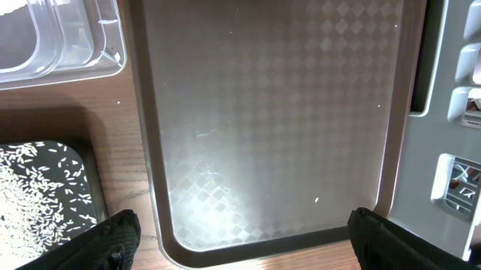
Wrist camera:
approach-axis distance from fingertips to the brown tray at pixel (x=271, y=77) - 7.3 in
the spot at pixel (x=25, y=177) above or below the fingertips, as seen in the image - above
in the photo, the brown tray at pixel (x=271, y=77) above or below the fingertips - above
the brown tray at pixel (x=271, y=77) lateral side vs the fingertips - right
